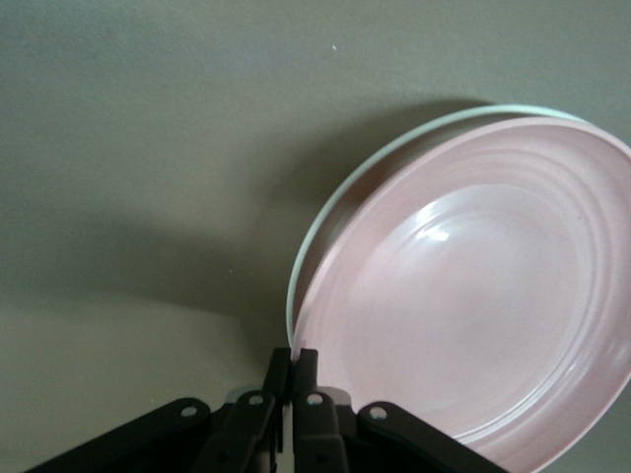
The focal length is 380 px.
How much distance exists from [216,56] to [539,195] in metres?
0.156

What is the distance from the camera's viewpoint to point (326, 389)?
13.4 cm

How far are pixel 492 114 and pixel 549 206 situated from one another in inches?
1.99

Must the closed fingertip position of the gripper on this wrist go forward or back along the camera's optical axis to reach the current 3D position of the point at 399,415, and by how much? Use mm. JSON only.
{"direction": "back", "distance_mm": 55}

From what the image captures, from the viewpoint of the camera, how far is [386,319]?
18.8cm

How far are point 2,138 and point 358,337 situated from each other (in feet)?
0.590

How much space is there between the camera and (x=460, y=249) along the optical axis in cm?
18.3

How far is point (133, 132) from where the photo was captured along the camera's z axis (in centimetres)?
16.7

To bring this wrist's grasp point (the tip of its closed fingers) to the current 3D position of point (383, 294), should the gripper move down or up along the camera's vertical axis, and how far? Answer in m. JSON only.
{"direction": "up", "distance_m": 0.037}

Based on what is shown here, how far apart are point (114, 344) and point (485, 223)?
0.200 metres

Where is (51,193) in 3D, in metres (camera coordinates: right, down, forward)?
(-0.121, -0.021, 0.172)

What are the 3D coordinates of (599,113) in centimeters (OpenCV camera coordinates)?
(14.2, -6.4, 19.1)

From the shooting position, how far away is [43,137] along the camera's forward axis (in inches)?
6.43

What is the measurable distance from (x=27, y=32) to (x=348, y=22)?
0.128m

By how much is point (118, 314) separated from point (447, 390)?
17.9 centimetres

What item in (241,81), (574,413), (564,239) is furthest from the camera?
(574,413)

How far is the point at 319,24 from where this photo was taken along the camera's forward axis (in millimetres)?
161

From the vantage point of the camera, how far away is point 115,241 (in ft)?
0.604

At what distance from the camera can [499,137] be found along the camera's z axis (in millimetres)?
152

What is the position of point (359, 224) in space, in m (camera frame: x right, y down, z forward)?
(0.017, -0.007, 0.158)

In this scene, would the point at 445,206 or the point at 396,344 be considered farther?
the point at 396,344

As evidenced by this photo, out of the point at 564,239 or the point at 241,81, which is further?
the point at 564,239

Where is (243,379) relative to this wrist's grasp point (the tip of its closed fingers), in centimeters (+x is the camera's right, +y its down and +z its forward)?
(-3.4, 1.9, 5.8)

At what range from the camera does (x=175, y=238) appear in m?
0.187

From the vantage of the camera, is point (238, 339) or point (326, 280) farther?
point (238, 339)

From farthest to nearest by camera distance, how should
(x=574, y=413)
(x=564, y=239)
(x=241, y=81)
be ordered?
(x=574, y=413)
(x=564, y=239)
(x=241, y=81)

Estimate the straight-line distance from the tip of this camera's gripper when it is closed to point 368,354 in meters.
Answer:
0.043
